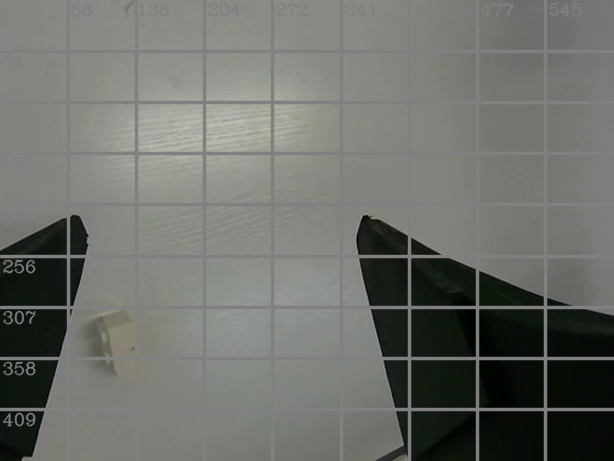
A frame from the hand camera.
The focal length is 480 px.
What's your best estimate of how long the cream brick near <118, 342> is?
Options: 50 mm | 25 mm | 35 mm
50 mm
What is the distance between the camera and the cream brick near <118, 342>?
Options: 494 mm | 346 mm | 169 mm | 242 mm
346 mm
